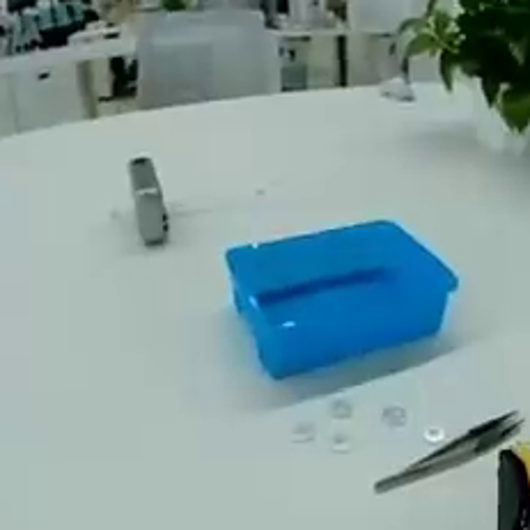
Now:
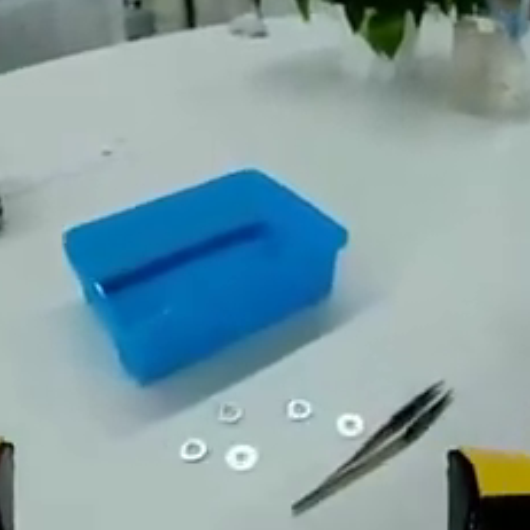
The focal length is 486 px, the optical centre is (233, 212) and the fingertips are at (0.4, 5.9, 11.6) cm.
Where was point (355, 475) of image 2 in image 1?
[428, 472]
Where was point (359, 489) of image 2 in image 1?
[430, 485]
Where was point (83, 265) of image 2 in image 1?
[243, 280]
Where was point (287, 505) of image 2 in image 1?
[371, 484]
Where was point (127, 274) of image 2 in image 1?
[274, 292]
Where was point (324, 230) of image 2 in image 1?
[439, 276]
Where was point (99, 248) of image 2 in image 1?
[254, 268]
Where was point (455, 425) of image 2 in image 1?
[518, 438]
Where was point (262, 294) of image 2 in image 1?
[383, 319]
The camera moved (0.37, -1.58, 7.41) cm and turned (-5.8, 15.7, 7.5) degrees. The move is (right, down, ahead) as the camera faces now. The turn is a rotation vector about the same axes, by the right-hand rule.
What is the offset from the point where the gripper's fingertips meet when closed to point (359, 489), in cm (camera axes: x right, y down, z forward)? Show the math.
Same point in image 1: (430, 485)
Lens distortion: large, but it mostly cancels out here
With the camera's turn undone = (430, 485) rotated by (5.8, -15.7, -7.5) degrees = (308, 390)
Disparity in y = 390 − 489 = -99 px
Pixels from centre = 390 − 212 = 178 px
Depth = (focal length × move down − pixels from centre × move ahead) ÷ disparity = (486 × (-1.58) − 178 × 7.41) ÷ (-99) = (-767.88 − 1318.98) ÷ (-99) = -2086.86 ÷ (-99) = 21.1 cm
Right of the camera ≈ 6.3 cm
Down from the camera ≈ 14.0 cm
From the fingertips = (right, down, depth) − fingertips = (6.3, 14.0, 21.1) − (0.4, 5.9, 11.6) = (5.9, 8.1, 9.5) cm
Is that point where the fingertips would close? no
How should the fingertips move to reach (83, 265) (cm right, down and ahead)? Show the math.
Same point in image 1: (243, 280)
Lens distortion: too large to triangulate
Depth ≈ 30.7 cm
Right of the camera ≈ -9.8 cm
Down from the camera ≈ 3.5 cm
From the fingertips = (right, down, depth) − fingertips = (-9.8, 3.5, 30.7) − (0.4, 5.9, 11.6) = (-10.2, -2.4, 19.1) cm
Is that point where the fingertips would close? no
